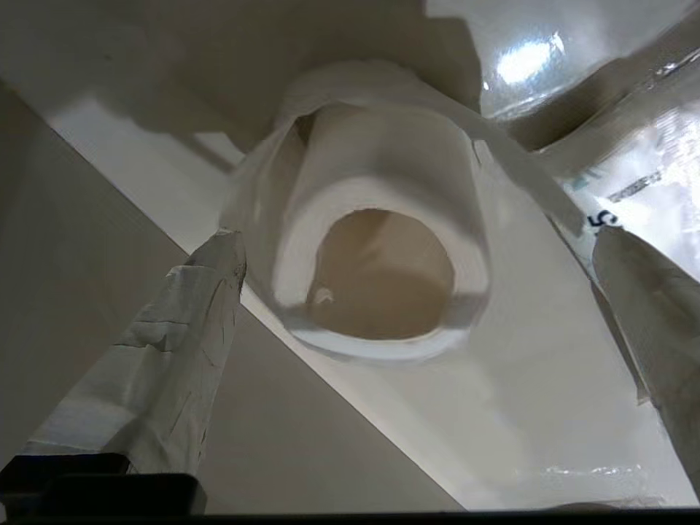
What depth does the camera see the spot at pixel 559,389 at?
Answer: Approximately 0.286 meters
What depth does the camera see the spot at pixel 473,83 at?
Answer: Approximately 0.184 meters
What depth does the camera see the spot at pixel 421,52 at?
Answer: Approximately 0.179 meters
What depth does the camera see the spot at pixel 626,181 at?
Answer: Approximately 0.159 meters
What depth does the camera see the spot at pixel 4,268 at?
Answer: Approximately 0.244 meters
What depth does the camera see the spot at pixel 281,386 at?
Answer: Approximately 0.284 meters
